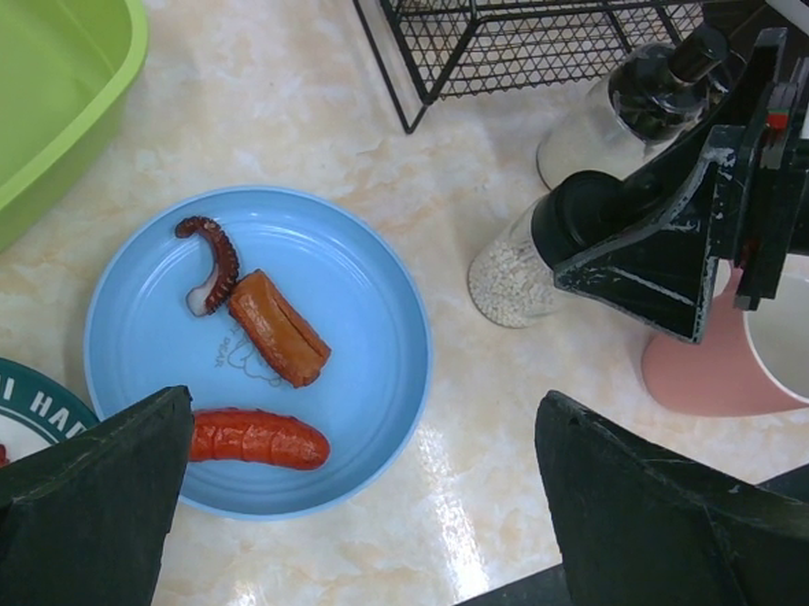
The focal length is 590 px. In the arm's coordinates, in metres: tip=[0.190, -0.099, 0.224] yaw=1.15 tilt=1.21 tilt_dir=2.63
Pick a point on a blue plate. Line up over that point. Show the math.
Blue plate: pixel (157, 348)
Where the gripper would land: (272, 476)
Gap right in the picture ≈ -0.070 m
Gap up in the picture ≈ 0.072 m
Picture right, in the arm's axes = (cos(yaw), sin(yaw)) = (cos(1.15), sin(1.15)) = (0.408, 0.913)
Picture up, in the arm's axes = (-sin(yaw), cos(yaw)) = (-0.913, 0.408)
Move = gap right × picture right + gap up × picture up = -0.070 × (0.408, 0.913) + 0.072 × (-0.913, 0.408) = (-0.094, -0.035) m
Goal = tip + move = (0.190, -0.099) + (-0.094, -0.035) = (0.096, -0.134) m
Length of the move = √((-0.094)² + (-0.035)²) = 0.100 m
Already lined up (within 0.02 m)? 0.100 ≥ 0.02, so no
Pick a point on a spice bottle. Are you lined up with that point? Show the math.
Spice bottle: pixel (645, 102)
Where the gripper would land: (272, 476)
Gap right in the picture ≈ 0.209 m
Gap up in the picture ≈ 0.222 m
Picture right, in the arm's axes = (cos(yaw), sin(yaw)) = (cos(1.15), sin(1.15)) = (0.408, 0.913)
Picture up, in the arm's axes = (-sin(yaw), cos(yaw)) = (-0.913, 0.408)
Move = gap right × picture right + gap up × picture up = 0.209 × (0.408, 0.913) + 0.222 × (-0.913, 0.408) = (-0.117, 0.281) m
Goal = tip + move = (0.190, -0.099) + (-0.117, 0.281) = (0.073, 0.182) m
Length of the move = √((-0.117)² + 0.281²) = 0.304 m
Lined up (within 0.02 m)? 0.304 ≥ 0.02, so no
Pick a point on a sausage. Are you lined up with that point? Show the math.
Sausage: pixel (252, 435)
Where the gripper would land: (272, 476)
Gap right in the picture ≈ -0.013 m
Gap up in the picture ≈ 0.020 m
Picture right, in the arm's axes = (cos(yaw), sin(yaw)) = (cos(1.15), sin(1.15)) = (0.408, 0.913)
Picture up, in the arm's axes = (-sin(yaw), cos(yaw)) = (-0.913, 0.408)
Move = gap right × picture right + gap up × picture up = -0.013 × (0.408, 0.913) + 0.020 × (-0.913, 0.408) = (-0.024, -0.004) m
Goal = tip + move = (0.190, -0.099) + (-0.024, -0.004) = (0.166, -0.103) m
Length of the move = √((-0.024)² + (-0.004)²) = 0.024 m
Lined up (within 0.02 m)? 0.024 ≥ 0.02, so no
